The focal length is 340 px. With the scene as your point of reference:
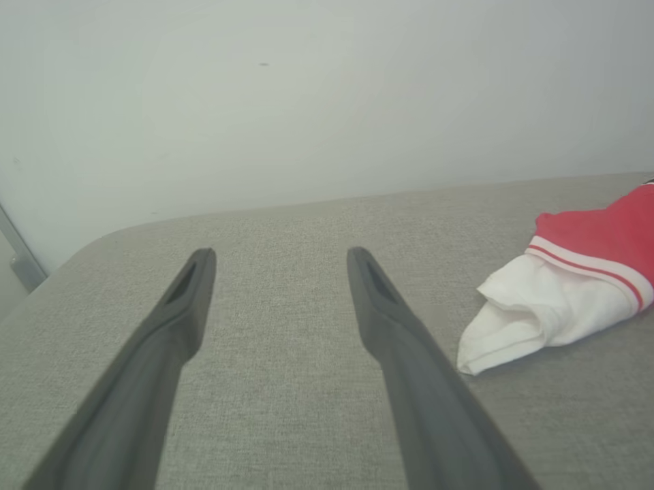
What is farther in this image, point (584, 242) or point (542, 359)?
point (584, 242)

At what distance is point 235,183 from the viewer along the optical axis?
0.59 meters

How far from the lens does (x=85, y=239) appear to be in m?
0.66

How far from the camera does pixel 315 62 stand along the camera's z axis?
48.8 cm

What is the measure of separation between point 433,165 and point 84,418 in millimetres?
593

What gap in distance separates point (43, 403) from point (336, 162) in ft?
1.61

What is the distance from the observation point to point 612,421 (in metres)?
0.18

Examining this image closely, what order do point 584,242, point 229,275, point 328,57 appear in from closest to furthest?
point 584,242
point 229,275
point 328,57

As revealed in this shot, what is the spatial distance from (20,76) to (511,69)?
77.9 centimetres

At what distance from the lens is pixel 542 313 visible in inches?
7.96

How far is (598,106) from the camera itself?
531mm

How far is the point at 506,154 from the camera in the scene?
1.874 ft

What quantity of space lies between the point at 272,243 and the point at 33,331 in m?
0.24

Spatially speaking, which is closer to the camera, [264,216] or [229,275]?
[229,275]

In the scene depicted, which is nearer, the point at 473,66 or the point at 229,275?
the point at 229,275

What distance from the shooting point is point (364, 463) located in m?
0.17

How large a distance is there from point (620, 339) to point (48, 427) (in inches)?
14.41

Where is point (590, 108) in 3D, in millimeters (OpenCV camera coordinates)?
(404, -211, 532)

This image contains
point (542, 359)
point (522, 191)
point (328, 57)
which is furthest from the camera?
point (328, 57)

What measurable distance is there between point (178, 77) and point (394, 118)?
34.8cm

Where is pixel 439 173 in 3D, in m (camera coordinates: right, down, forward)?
(0.189, -0.124, 0.587)

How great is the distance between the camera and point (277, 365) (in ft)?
0.73

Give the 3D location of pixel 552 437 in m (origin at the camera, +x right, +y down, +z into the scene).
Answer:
(0.111, 0.096, 0.174)
